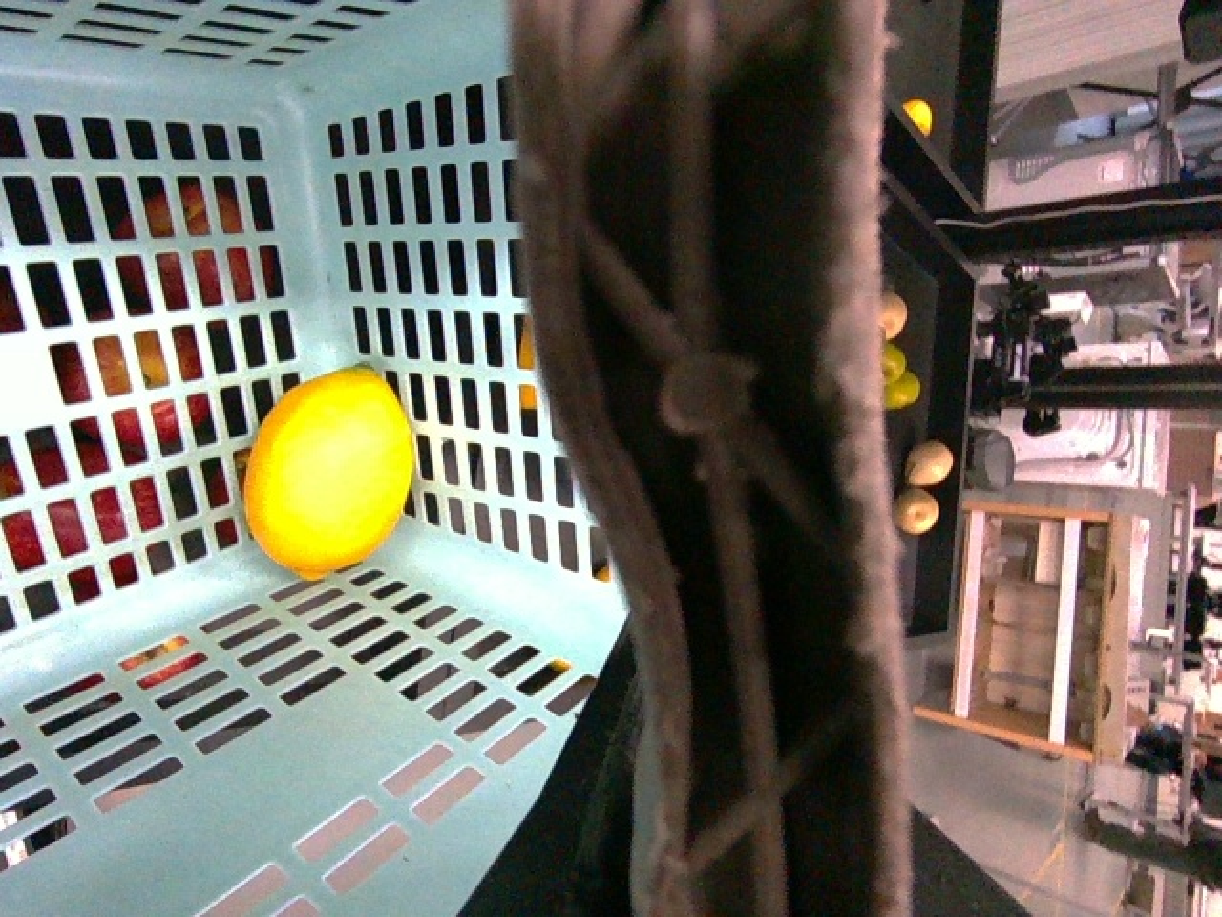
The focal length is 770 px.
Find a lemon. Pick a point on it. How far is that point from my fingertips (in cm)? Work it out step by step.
Where the fingertips would meet: at (677, 630), depth ≈ 10.2 cm
Lemon: at (331, 472), depth ≈ 30.9 cm
Forward = object depth - fingertip depth = 30.9 - 10.2 = 20.7 cm
Right of the fingertips ≈ -12.2 cm
Down from the fingertips ≈ -2.0 cm
Total distance = √(forward² + right² + down²) = √(20.7² + (-12.2)² + (-2.0)²) = 24.1 cm
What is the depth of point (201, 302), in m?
0.289
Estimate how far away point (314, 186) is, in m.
0.307
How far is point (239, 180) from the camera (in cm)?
29.0
